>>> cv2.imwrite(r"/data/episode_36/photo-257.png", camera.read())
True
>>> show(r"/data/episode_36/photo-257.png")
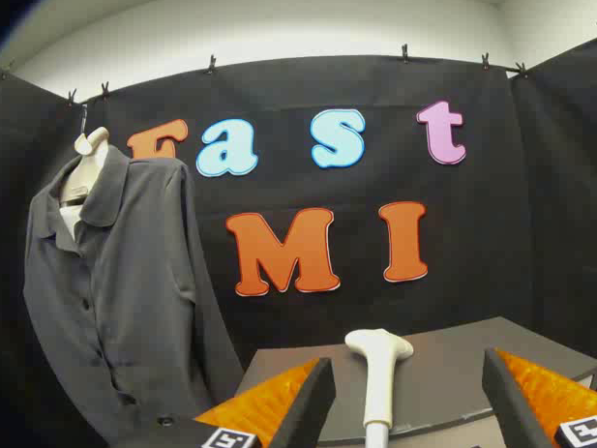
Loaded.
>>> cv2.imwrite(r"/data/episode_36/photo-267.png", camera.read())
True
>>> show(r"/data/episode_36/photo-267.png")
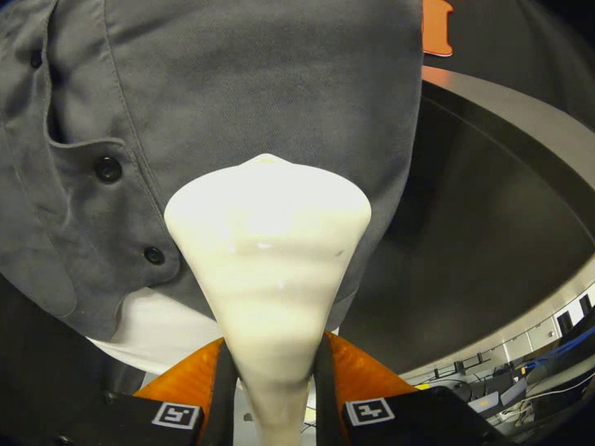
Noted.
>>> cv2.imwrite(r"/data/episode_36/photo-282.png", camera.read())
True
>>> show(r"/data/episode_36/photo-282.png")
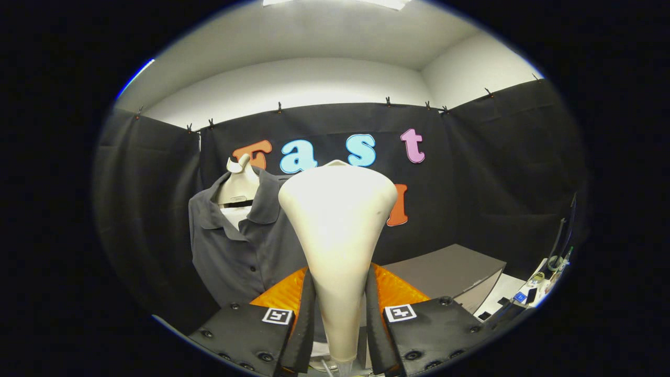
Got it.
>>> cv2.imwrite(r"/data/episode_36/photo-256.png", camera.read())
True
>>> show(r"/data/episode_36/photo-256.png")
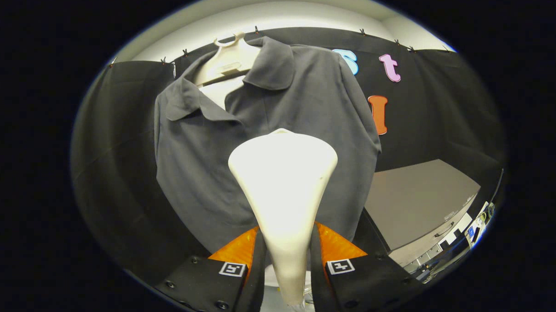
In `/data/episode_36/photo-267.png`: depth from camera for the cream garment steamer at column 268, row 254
Around 123 millimetres
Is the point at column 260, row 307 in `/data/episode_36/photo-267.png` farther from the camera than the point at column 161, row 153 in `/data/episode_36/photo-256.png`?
No
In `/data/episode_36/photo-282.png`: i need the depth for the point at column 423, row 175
Around 1078 millimetres
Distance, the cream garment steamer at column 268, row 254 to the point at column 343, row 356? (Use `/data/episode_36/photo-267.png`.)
Around 71 millimetres
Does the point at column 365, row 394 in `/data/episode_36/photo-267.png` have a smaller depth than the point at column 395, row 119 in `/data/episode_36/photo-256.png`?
Yes
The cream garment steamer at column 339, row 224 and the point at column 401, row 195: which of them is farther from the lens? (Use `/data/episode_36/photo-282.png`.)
The point at column 401, row 195
